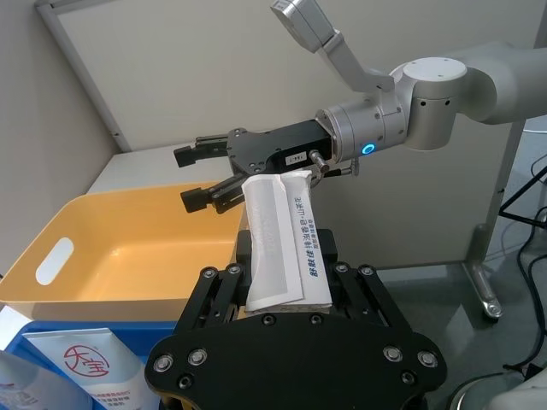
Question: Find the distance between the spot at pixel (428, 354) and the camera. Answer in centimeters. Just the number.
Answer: 10.7

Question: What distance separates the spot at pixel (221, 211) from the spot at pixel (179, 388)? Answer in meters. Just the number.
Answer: 0.202

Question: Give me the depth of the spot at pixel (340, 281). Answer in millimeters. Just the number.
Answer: 144

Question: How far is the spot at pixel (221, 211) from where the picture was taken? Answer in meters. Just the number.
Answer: 0.294

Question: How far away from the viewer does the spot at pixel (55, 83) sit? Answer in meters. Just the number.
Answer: 0.750

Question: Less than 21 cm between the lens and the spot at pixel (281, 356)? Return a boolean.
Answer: true

